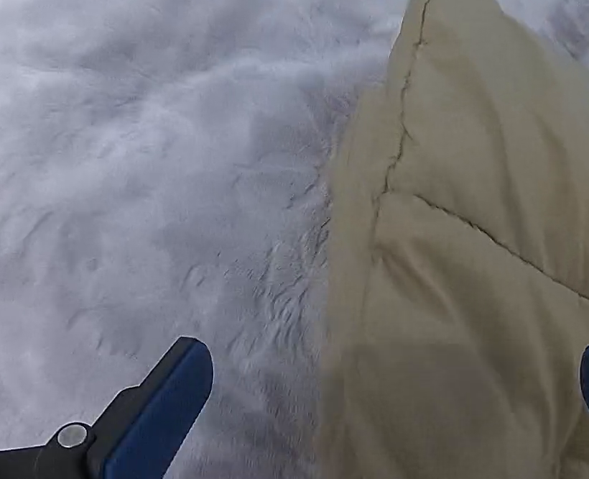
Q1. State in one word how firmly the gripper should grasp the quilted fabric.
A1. Gently

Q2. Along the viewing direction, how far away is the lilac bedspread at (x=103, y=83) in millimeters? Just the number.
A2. 186

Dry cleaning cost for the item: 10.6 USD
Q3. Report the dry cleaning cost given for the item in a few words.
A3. 10.6 USD

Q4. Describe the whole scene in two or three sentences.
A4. A quilted, padded tan fabric item with stitched seams fills the right side of the view. It lies on a soft, fuzzy pale lavender-grey surface that looks like a blanket. Dark blue gripper fingertips show at the lower left and at the right edge.

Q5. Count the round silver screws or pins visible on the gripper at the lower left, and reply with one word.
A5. One

